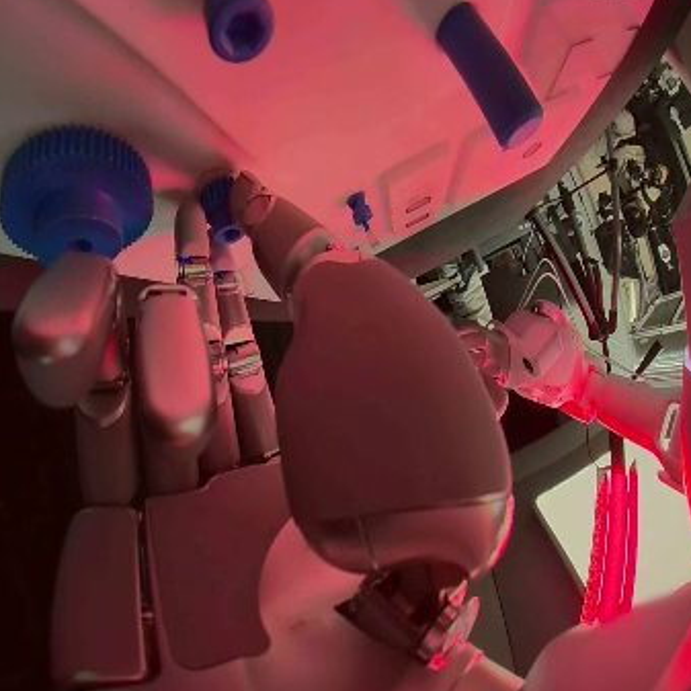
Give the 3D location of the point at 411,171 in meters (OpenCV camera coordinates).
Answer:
(0.045, -0.087, 0.162)

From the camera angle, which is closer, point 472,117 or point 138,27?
point 138,27

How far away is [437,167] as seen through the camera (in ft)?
0.551

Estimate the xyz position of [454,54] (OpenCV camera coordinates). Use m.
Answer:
(0.038, -0.069, 0.064)

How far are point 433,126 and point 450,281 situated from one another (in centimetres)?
170.1

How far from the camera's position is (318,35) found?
5.5 cm

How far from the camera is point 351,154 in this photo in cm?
12.9

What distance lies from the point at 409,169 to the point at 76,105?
0.173 meters

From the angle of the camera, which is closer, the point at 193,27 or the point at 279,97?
the point at 193,27

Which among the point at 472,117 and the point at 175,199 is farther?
the point at 472,117

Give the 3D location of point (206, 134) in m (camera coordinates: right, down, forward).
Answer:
(-0.049, -0.061, 0.078)

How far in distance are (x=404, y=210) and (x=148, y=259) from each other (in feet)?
0.631

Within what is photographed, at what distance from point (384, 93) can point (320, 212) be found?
0.095 meters

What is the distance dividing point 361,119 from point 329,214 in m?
0.089

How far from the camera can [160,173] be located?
82mm

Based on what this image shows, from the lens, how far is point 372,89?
83mm

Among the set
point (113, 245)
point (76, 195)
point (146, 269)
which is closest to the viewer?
point (76, 195)

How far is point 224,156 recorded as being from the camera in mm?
93

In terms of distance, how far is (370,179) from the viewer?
0.163 m

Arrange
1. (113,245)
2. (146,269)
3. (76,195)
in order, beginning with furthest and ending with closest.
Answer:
(146,269)
(113,245)
(76,195)

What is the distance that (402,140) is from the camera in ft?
0.448

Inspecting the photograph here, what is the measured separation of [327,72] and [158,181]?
2.94 inches

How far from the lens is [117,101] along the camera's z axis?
0.157 feet
